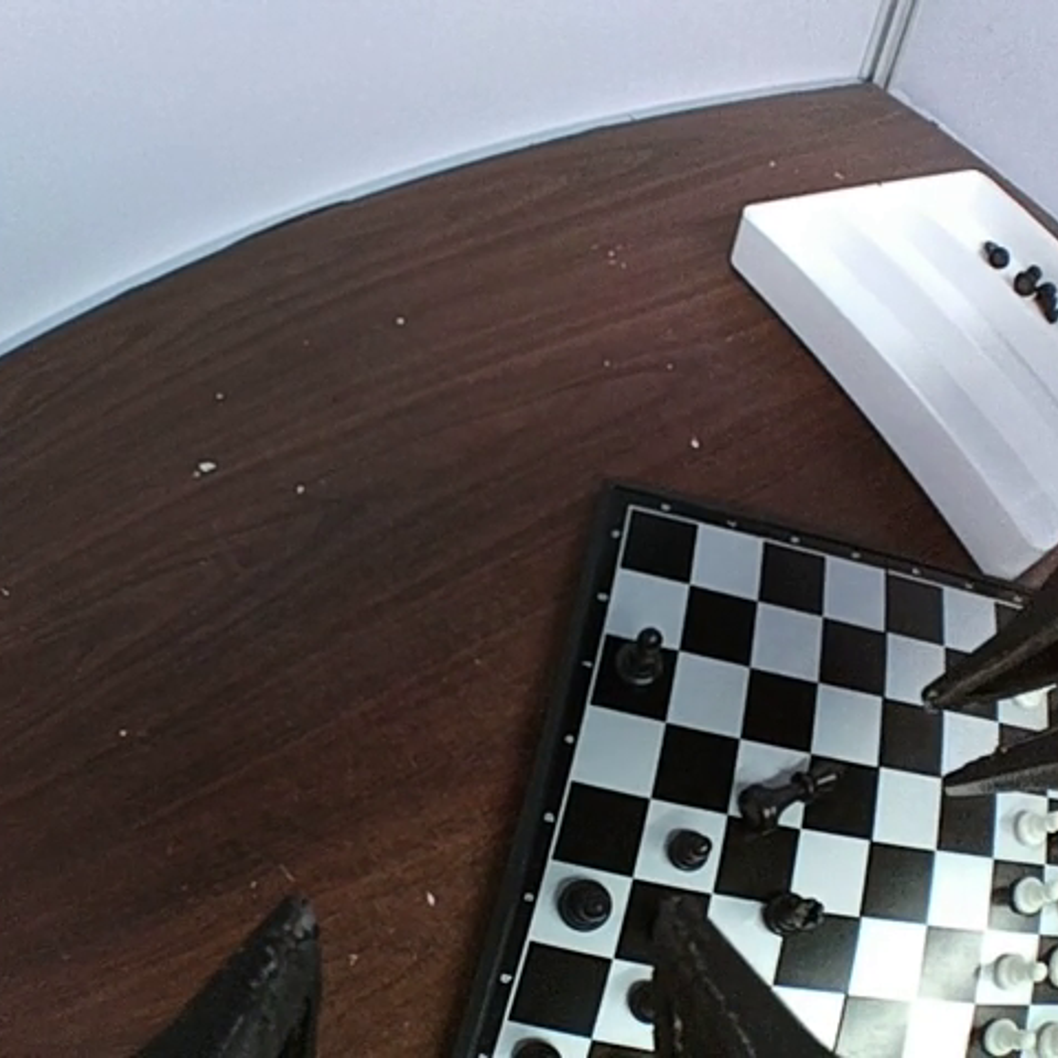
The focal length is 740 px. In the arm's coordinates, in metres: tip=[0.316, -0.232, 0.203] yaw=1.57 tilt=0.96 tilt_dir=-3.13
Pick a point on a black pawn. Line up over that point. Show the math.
Black pawn: at (585, 904)
Going straight down, the gripper lands at: (492, 946)
Offset right in the picture ≈ 0.033 m
Offset up in the picture ≈ 0.015 m
Picture right, in the arm's axes = (cos(yaw), sin(yaw)) = (cos(1.57), sin(1.57)) = (0.001, 1.000)
Picture up, in the arm's axes = (-sin(yaw), cos(yaw)) = (-1.000, 0.001)
Move = offset right · picture right + offset up · picture up = 0.033 · (0.001, 1.000) + 0.015 · (-1.000, 0.001) = (-0.015, 0.033) m
New position = tip + move = (0.316, -0.232) + (-0.015, 0.033) = (0.301, -0.199) m
Length of the move = √((-0.015)² + 0.033²) = 0.036 m
Lined up already (within 0.02 m)? 0.036 ≥ 0.02, so no
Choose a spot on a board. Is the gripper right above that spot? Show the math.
Board: at (805, 640)
Going straight down, the gripper lands at: (492, 946)
Offset right in the picture ≈ 0.134 m
Offset up in the picture ≈ 0.119 m
Picture right, in the arm's axes = (cos(yaw), sin(yaw)) = (cos(1.57), sin(1.57)) = (0.001, 1.000)
Picture up, in the arm's axes = (-sin(yaw), cos(yaw)) = (-1.000, 0.001)
Move = offset right · picture right + offset up · picture up = 0.134 · (0.001, 1.000) + 0.119 · (-1.000, 0.001) = (-0.119, 0.134) m
New position = tip + move = (0.316, -0.232) + (-0.119, 0.134) = (0.197, -0.098) m
Length of the move = √((-0.119)² + 0.134²) = 0.179 m
Lined up (within 0.02 m)? 0.179 ≥ 0.02, so no
